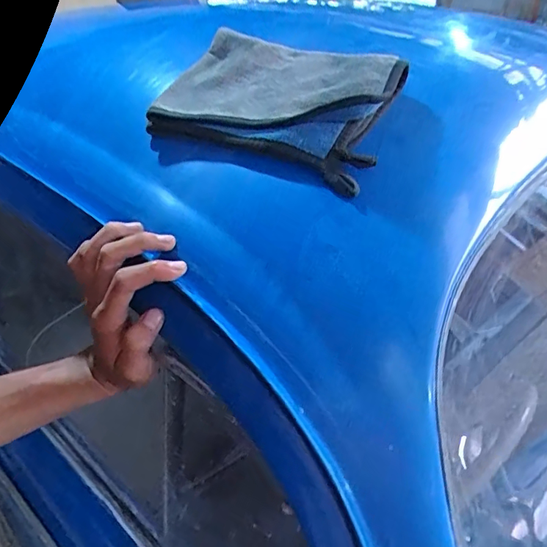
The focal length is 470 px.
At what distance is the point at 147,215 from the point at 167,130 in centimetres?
8.1

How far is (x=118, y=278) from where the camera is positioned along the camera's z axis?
329mm

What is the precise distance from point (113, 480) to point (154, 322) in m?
0.324

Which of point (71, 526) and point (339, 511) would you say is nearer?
point (339, 511)

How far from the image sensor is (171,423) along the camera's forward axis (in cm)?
40.5

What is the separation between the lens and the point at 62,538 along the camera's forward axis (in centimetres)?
58.8

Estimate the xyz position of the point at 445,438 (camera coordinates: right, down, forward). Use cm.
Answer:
(11.3, 10.8, 30.5)

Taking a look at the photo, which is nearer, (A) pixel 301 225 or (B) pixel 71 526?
(A) pixel 301 225

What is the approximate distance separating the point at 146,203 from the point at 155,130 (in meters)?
0.073

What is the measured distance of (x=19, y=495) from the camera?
25.95 inches

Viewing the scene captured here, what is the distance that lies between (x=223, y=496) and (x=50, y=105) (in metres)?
0.452

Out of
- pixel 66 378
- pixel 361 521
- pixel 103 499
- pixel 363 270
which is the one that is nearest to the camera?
pixel 361 521

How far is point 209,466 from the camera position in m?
0.381

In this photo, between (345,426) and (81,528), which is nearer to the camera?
(345,426)

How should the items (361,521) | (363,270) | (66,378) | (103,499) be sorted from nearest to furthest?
(361,521) → (363,270) → (66,378) → (103,499)

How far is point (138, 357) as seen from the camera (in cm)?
33.8

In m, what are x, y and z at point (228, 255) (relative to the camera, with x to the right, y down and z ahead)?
(-0.033, -0.013, 0.340)

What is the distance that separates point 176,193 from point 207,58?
17.1 centimetres

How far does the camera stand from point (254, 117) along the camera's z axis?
0.371 metres

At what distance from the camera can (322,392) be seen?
297 millimetres

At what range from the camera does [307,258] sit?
0.322 metres

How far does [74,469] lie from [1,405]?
26.3 cm

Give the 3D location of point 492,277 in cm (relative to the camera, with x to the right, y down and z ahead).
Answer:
(17.0, 0.3, 36.1)
